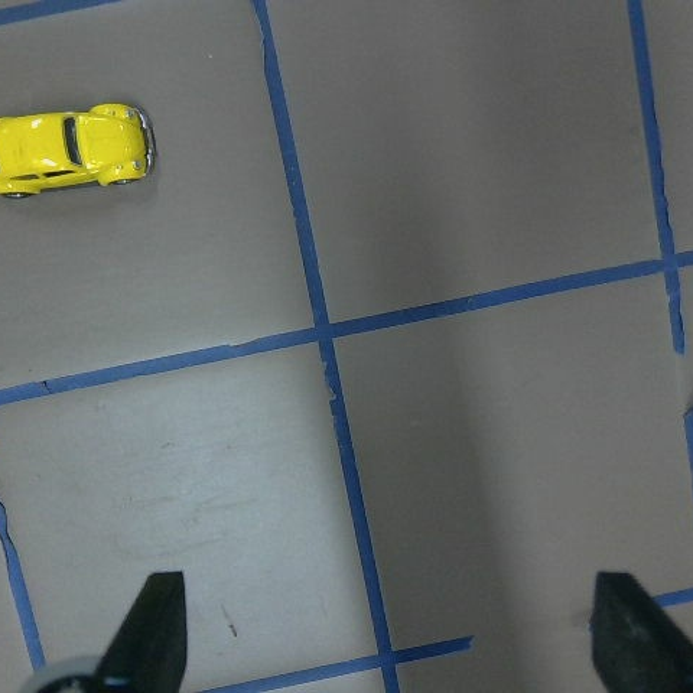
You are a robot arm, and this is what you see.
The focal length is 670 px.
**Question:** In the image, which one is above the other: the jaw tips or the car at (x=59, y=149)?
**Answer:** The car at (x=59, y=149) appears above the jaw tips in the image.

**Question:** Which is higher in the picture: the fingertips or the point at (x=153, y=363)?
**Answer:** The point at (x=153, y=363) is higher in the picture.

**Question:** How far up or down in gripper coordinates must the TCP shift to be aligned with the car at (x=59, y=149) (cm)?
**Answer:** The gripper should go 15.3 cm up.

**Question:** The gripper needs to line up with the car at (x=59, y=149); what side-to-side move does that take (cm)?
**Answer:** 18.0 cm left, more or less.

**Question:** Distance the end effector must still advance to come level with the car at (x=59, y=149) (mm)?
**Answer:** Still 266 mm.

